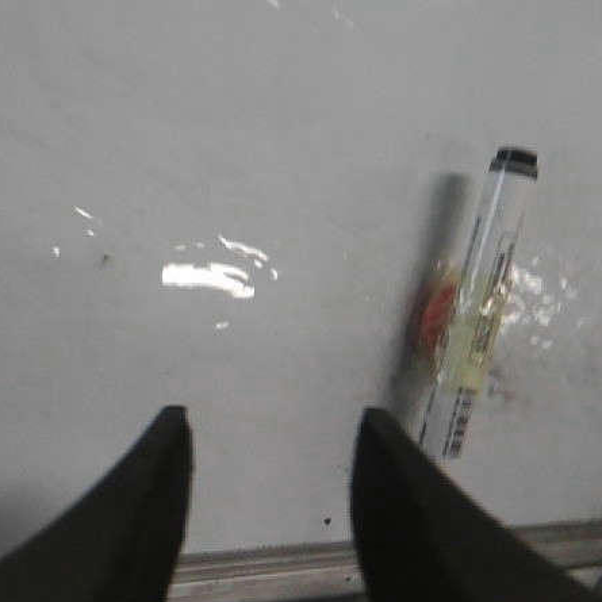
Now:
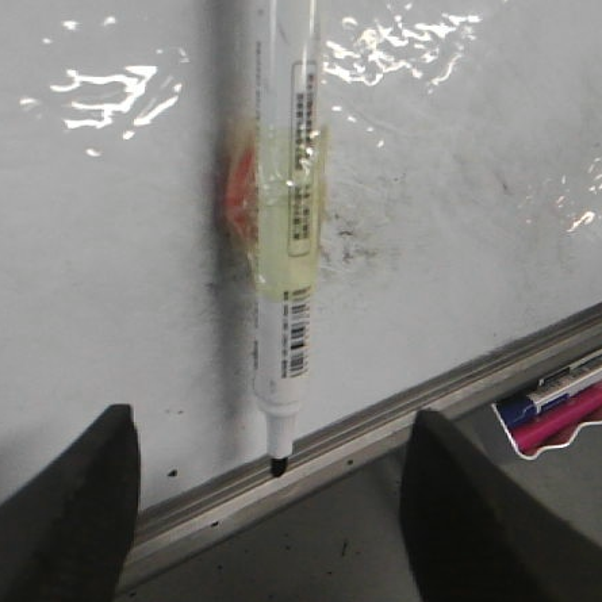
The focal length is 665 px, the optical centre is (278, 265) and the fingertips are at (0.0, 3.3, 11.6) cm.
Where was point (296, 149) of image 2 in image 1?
[492, 289]
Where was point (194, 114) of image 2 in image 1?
[413, 255]
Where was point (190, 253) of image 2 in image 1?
[385, 348]
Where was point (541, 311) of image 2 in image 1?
out of view
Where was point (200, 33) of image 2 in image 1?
[431, 206]
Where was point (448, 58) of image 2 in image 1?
[589, 269]
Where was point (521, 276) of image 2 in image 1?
out of view
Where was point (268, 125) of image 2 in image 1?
[473, 269]
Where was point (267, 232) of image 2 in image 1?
[455, 341]
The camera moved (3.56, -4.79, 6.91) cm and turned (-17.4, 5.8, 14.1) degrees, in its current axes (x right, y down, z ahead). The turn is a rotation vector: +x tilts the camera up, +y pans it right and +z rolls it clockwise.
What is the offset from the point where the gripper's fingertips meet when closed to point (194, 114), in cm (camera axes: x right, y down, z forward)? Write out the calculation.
In image 1: (413, 255)
Lens distortion: small
Corrected for the turn = (413, 255) rotated by (17.4, -5.8, -14.1) degrees = (318, 23)
Shift in x = 318 - 194 = 124 px
Pixels from centre = 318 - 278 = 40 px
Depth = (focal length * move right - pixels from centre * move ahead) / shift = (665 * 3.56 - 40 * 6.91) / 124 = (2367.4 - 276.4) / 124 = 2091 / 124 = 16.9 cm
Right of the camera = (x - centre x) * depth / focal length = (194 - 278) * 16.9 / 665 = -2.1 cm
Down from the camera = (y - centre y) * depth / focal length = (114 - 265) * 16.9 / 665 = -3.8 cm
Offset = (right, down, depth) - fingertips = (-2.1, -3.8, 16.9) - (0.0, 3.3, 11.6) = (-2.1, -7.1, 5.3) cm
Between the fingers? no
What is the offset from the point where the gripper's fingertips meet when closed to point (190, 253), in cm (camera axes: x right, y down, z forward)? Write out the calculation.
In image 1: (385, 348)
Lens distortion: small
Corrected for the turn = (385, 348) rotated by (17.4, -5.8, -14.1) degrees = (310, 126)
Shift in y = 126 - 253 = -127 px
Pixels from centre = 126 - 265 = -139 px
Depth = (focal length * move down - pixels from centre * move ahead) / shift = (665 * (-4.79) - (-139) * 6.91) / (-127) = (-3185.35 - (-960.49)) / (-127) = -2224.86 / (-127) = 17.5 cm
Right of the camera = (x - centre x) * depth / focal length = (190 - 278) * 17.5 / 665 = -2.3 cm
Down from the camera = (y - centre y) * depth / focal length = (253 - 265) * 17.5 / 665 = -0.3 cm
Offset = (right, down, depth) - fingertips = (-2.3, -0.3, 17.5) - (0.0, 3.3, 11.6) = (-2.3, -3.6, 5.9) cm
Between the fingers? no
